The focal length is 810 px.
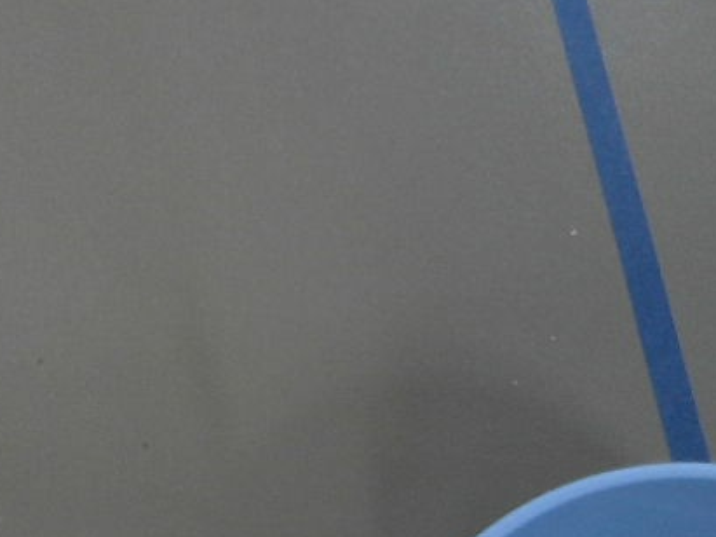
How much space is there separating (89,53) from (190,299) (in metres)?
0.08

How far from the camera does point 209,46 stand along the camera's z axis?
0.775ft

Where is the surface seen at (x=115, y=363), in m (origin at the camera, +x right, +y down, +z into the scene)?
(-0.065, 0.026, 0.214)

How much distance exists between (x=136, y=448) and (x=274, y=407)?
0.04 m

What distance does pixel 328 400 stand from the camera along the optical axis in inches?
8.51

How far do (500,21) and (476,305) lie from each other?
86 millimetres

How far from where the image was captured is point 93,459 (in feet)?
0.68

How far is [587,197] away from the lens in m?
0.23

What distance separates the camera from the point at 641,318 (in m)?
0.23

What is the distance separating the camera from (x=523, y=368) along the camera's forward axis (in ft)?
0.73

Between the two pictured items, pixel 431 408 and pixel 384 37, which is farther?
pixel 384 37

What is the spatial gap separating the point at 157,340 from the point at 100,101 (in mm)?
72

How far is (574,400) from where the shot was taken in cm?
22.1

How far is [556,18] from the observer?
24.7 centimetres

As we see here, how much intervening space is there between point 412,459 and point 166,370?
0.229 feet

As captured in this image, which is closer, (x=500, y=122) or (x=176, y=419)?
(x=176, y=419)

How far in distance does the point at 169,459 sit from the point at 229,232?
0.06 metres

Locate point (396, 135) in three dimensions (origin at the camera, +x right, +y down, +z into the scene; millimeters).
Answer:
(11, -38, 234)

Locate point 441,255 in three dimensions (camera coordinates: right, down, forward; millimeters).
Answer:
(23, -4, 227)

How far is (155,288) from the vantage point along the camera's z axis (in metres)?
0.22
